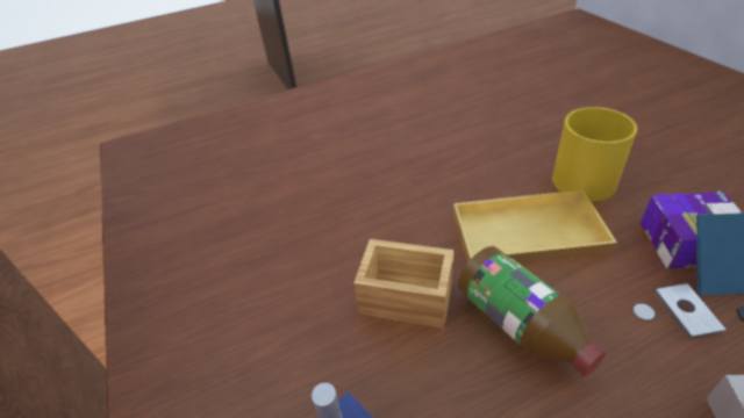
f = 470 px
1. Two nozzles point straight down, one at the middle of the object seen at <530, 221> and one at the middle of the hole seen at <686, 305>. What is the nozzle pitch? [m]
0.19
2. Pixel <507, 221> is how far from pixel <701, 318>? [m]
0.24
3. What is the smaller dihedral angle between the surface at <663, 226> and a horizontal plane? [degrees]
89
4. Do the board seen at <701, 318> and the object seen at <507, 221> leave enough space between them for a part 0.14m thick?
no
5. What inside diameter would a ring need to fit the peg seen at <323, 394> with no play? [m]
0.02
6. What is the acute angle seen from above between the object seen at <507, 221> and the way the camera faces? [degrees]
90
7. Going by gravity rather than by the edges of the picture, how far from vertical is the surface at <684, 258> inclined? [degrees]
0
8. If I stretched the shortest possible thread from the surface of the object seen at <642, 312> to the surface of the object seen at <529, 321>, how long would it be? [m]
0.08
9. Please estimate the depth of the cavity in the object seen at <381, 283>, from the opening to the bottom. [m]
0.05
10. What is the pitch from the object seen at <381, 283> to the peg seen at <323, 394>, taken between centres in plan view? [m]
0.19
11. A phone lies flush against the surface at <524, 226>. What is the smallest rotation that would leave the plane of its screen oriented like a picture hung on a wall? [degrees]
90
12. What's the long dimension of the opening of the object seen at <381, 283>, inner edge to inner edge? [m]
0.08
